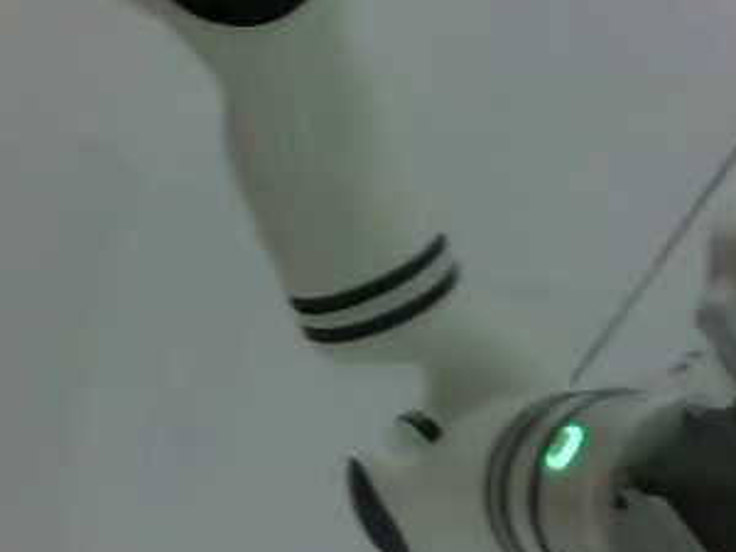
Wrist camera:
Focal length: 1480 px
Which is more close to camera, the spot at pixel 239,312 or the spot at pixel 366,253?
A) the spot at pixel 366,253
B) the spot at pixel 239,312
A)
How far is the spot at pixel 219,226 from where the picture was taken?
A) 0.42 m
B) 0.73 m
B)
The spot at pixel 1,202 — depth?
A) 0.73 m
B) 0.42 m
A)
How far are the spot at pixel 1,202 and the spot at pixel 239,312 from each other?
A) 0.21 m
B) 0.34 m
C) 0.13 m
C)
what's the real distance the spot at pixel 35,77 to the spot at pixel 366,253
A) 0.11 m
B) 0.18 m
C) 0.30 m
C)
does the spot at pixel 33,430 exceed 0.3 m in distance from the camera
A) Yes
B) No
A)
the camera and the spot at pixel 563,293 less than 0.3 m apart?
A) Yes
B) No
B)
